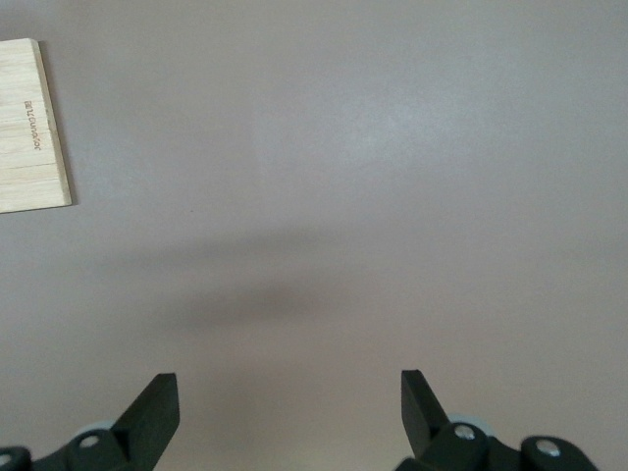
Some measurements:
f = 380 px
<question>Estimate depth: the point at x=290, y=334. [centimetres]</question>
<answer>60.7 cm</answer>
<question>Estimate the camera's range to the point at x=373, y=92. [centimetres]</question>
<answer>54.2 cm</answer>
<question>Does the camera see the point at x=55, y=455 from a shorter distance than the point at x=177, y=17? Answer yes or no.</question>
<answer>Yes</answer>
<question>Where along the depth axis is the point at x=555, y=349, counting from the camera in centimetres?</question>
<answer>59.4 cm</answer>
